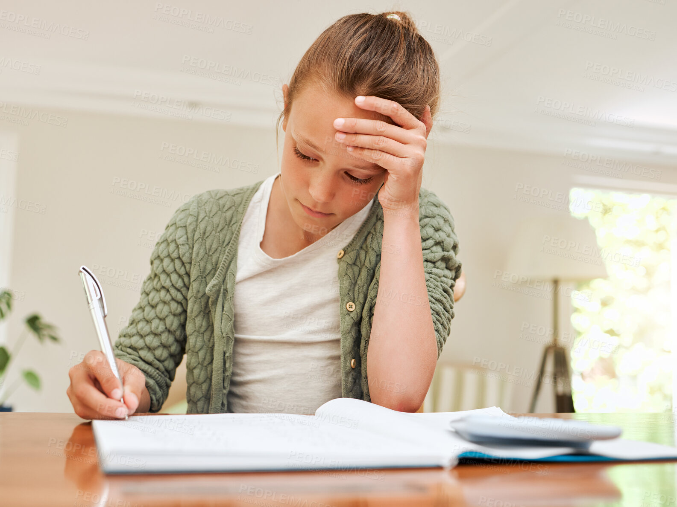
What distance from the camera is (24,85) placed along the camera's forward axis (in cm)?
352

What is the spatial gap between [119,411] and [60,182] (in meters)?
3.43

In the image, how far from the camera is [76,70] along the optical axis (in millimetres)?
3450

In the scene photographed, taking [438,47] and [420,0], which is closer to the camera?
[420,0]

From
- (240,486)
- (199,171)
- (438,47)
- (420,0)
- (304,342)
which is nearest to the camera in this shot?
(240,486)

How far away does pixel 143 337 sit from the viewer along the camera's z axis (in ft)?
3.07

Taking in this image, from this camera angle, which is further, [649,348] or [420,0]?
[649,348]

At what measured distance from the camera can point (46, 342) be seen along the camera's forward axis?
356 centimetres

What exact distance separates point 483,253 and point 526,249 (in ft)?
1.73

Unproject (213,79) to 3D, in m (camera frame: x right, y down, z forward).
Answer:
(-0.79, -1.11, 3.62)

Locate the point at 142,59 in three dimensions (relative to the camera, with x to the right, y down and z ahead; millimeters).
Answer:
(-1149, -1142, 3337)

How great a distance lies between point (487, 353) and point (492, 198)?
3.66ft

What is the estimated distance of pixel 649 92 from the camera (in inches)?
143

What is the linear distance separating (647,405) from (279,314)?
4152mm

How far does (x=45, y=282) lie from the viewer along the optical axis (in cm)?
358

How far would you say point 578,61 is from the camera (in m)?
3.21

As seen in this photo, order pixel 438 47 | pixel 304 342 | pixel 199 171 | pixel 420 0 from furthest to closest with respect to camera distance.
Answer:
pixel 199 171, pixel 438 47, pixel 420 0, pixel 304 342

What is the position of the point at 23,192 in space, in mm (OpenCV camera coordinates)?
(-1984, -385, 3593)

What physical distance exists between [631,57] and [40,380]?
3975mm

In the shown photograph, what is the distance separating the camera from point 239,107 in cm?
379

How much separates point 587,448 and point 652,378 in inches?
173

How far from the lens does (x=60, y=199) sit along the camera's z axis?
3.60 meters

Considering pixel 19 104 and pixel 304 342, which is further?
pixel 19 104
